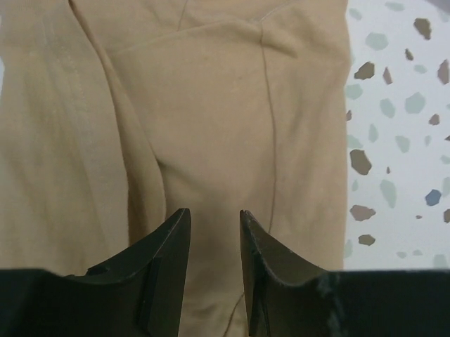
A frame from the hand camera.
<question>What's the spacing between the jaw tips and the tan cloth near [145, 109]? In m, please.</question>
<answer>0.081 metres</answer>
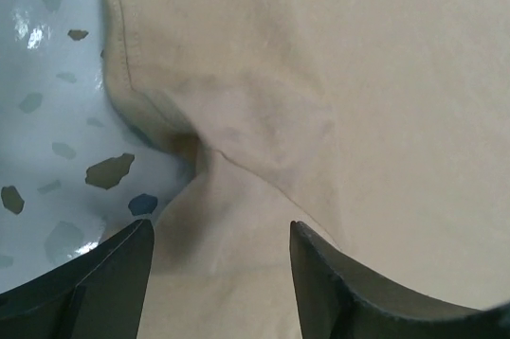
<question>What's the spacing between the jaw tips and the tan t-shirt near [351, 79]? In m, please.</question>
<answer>0.164 metres</answer>
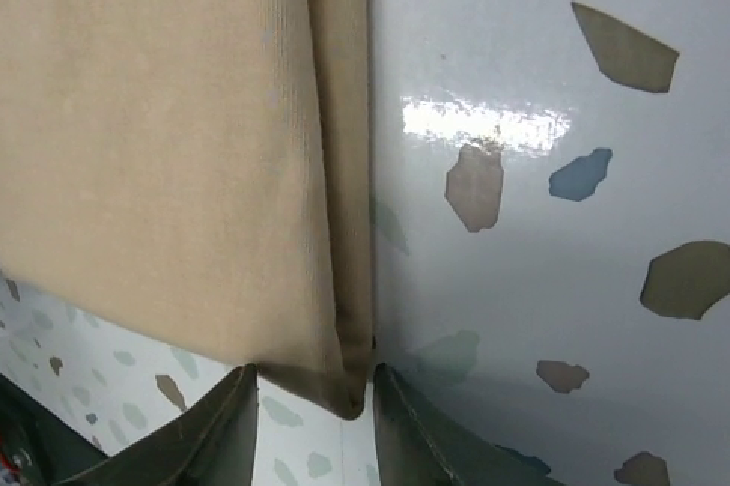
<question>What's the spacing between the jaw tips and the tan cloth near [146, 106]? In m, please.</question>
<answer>0.079 metres</answer>
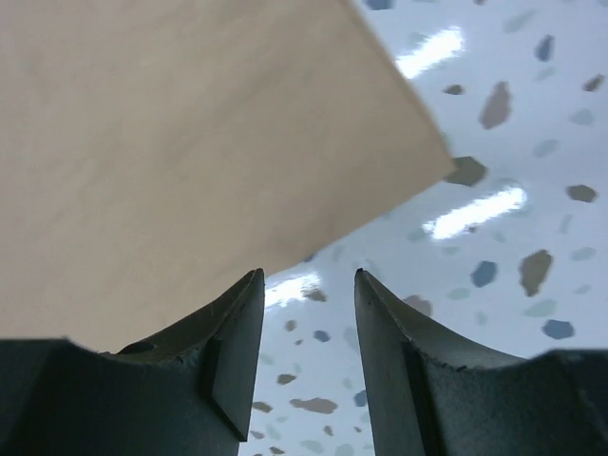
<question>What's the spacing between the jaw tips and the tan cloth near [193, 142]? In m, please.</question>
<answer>0.119 metres</answer>
